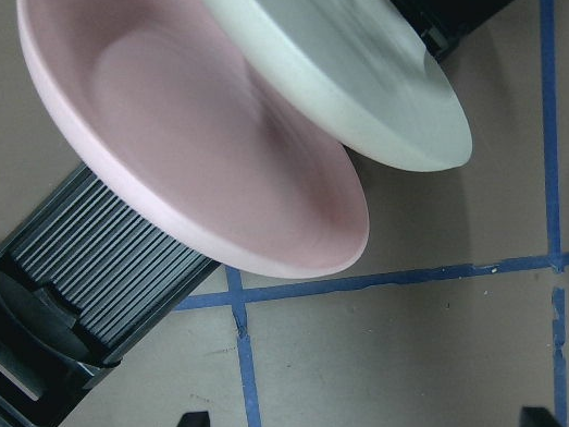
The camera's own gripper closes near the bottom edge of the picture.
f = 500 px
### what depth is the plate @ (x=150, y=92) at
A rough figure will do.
roughly 24 centimetres

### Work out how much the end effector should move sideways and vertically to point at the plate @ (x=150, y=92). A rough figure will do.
left: 9 centimetres, up: 12 centimetres

